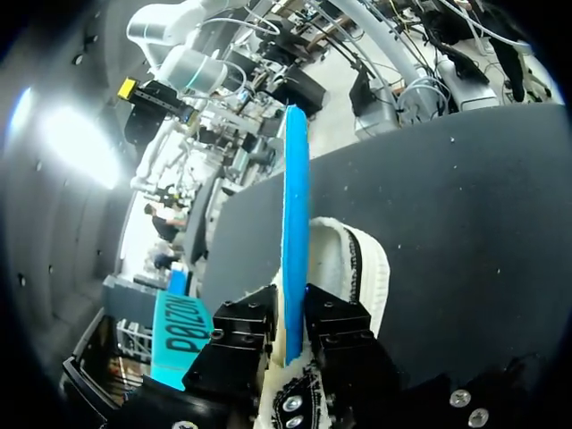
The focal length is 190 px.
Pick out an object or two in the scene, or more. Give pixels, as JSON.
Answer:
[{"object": "insole", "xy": [294, 224]}]

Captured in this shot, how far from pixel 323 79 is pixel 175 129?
2034mm

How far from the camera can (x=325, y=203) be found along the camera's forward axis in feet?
0.73

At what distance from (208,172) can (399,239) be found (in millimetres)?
4281

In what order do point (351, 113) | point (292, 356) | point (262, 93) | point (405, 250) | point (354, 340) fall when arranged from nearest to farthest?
point (354, 340), point (292, 356), point (405, 250), point (351, 113), point (262, 93)

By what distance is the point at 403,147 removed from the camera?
15.4cm

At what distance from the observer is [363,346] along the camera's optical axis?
0.201 ft

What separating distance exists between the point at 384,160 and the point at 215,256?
0.52 metres

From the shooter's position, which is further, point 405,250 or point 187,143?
point 187,143

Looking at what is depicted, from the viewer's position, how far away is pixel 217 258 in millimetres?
518

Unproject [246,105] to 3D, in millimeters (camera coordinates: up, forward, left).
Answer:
(1401, 1963, 552)

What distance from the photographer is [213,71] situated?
327 mm

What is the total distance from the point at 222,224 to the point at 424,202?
0.56m

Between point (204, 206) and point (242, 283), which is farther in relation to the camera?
point (204, 206)

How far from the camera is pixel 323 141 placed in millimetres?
1599

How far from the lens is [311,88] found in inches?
68.31

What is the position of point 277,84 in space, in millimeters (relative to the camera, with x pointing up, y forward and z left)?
(1467, 1654, 149)

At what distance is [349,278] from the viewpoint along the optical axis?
0.349 ft
